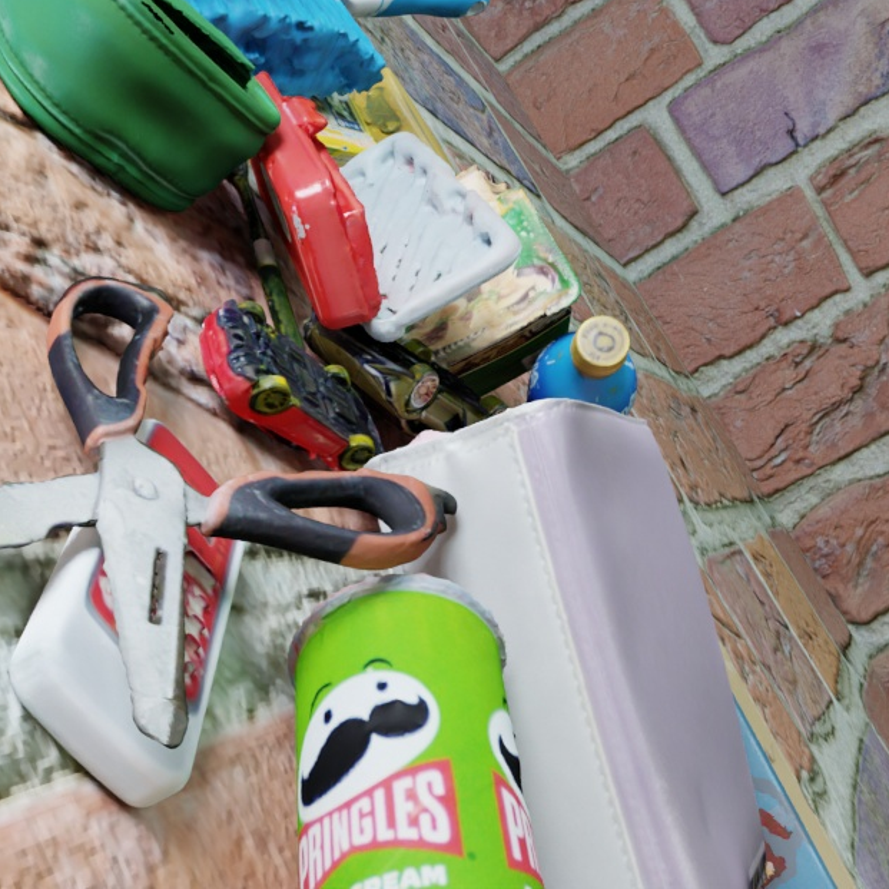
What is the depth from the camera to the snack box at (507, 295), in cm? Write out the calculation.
Edges: (523, 189), (420, 354)
Actual size parallel to the image plane ~ 12.1 cm
Size in pixels = sqrt((523 - 420)**2 + (354 - 189)**2) = 195 px
Focal length ~ 1310 px
Depth = focal length * actual size / size in pixels = 1310 * 12.1 / 195 = 81.3 cm
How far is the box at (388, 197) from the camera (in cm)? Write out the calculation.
Edges: (257, 76), (477, 285)
Actual size parallel to the image plane ~ 14.9 cm
Size in pixels = sqrt((477 - 257)**2 + (285 - 76)**2) = 303 px
Depth = focal length * actual size / size in pixels = 1310 * 14.9 / 303 = 64.4 cm
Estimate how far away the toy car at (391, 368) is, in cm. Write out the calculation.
Edges: (304, 325), (479, 421)
Actual size parallel to the image plane ~ 10.1 cm
Size in pixels = sqrt((479 - 304)**2 + (421 - 325)**2) = 200 px
Depth = focal length * actual size / size in pixels = 1310 * 10.1 / 200 = 66.2 cm
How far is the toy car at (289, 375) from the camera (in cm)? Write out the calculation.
Edges: (203, 324), (380, 451)
Actual size parallel to the image plane ~ 9.1 cm
Size in pixels = sqrt((380 - 203)**2 + (451 - 324)**2) = 218 px
Depth = focal length * actual size / size in pixels = 1310 * 9.1 / 218 = 54.7 cm
